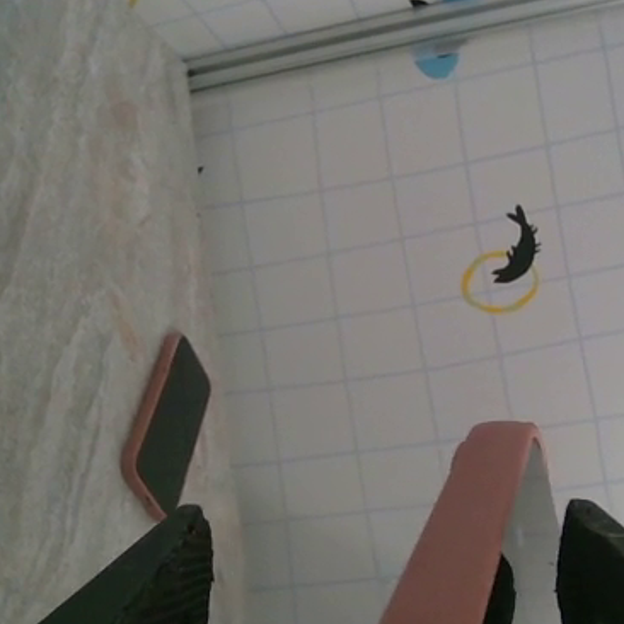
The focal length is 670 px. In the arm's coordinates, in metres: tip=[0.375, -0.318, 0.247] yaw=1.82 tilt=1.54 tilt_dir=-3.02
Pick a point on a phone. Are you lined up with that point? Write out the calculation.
Phone: pixel (161, 445)
Going straight down, the gripper lands at: (386, 538)
Offset right in the image ≈ 0.251 m (measured parallel to the ground, though from here the point appears left of the landing spot)
Offset up in the image ≈ 0.293 m
Image right, in the arm's axes = (cos(yaw), sin(yaw)) = (cos(1.82), sin(1.82)) = (-0.247, 0.969)
Image up, in the arm's axes = (-sin(yaw), cos(yaw)) = (-0.969, -0.247)
Move = offset right × image right + offset up × image up = 0.251 × (-0.247, 0.969) + 0.293 × (-0.969, -0.247) = (-0.346, 0.171) m
Target = tip + move = (0.375, -0.318) + (-0.346, 0.171) = (0.029, -0.147) m
Length of the move = √((-0.346)² + 0.171²) = 0.386 m
Lined up (within 0.02 m)? 0.386 ≥ 0.02, so no
